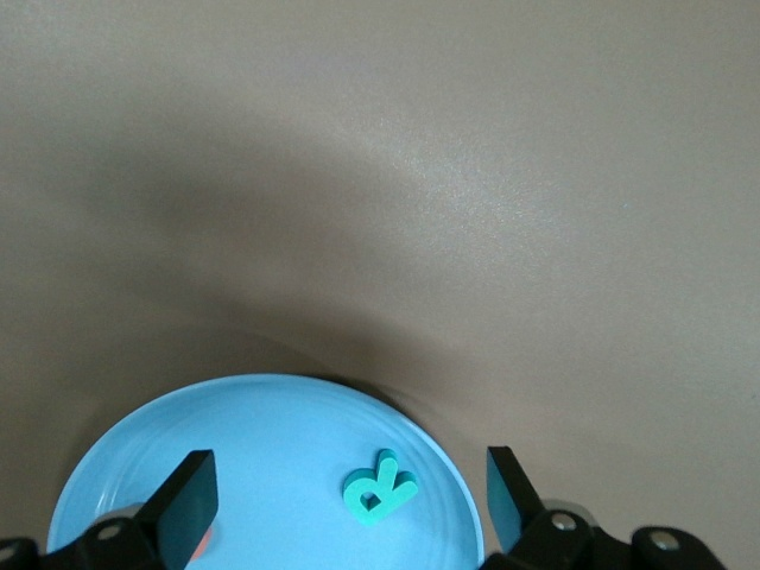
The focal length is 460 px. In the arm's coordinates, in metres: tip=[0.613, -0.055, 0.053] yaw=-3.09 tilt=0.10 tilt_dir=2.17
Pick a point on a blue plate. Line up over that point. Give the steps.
Blue plate: pixel (286, 436)
Where the gripper would land: (352, 399)
Offset right in the image ≈ -0.031 m
Offset up in the image ≈ -0.021 m
Image right, in the arm's axes = (cos(yaw), sin(yaw)) = (cos(-3.09), sin(-3.09)) = (-0.999, -0.052)
Image up, in the arm's axes = (-sin(yaw), cos(yaw)) = (0.052, -0.999)
Move = offset right · image right + offset up · image up = -0.031 · (-0.999, -0.052) + (-0.021) · (0.052, -0.999) = (0.030, 0.023) m
New position = tip + move = (0.613, -0.055) + (0.030, 0.023) = (0.643, -0.032) m
Length of the move = √(0.030² + 0.023²) = 0.038 m
Lined up before the move (within 0.02 m)? 0.038 ≥ 0.02, so no
